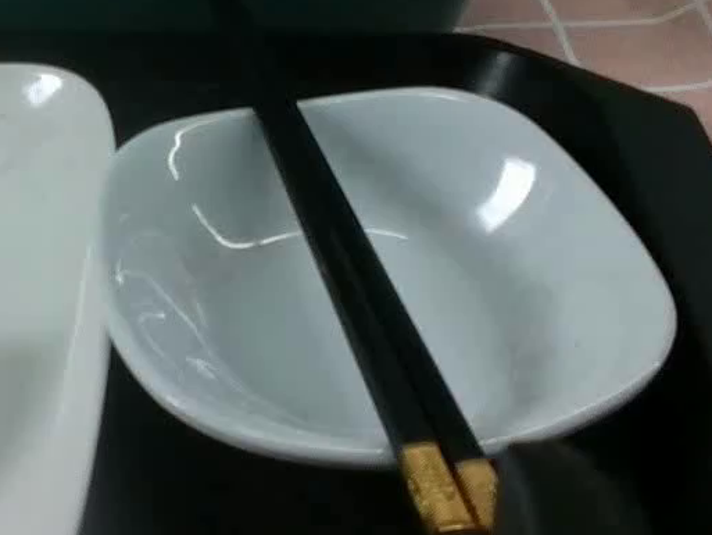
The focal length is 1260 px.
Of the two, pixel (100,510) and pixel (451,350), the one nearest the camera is pixel (100,510).
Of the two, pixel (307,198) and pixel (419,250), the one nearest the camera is pixel (307,198).
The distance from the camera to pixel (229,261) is 353 millimetres.
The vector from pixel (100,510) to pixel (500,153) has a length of 151 millimetres.
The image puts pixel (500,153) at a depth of 360 millimetres.
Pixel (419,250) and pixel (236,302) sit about 57 millimetres from each other.
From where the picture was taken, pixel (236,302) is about 343 millimetres away.
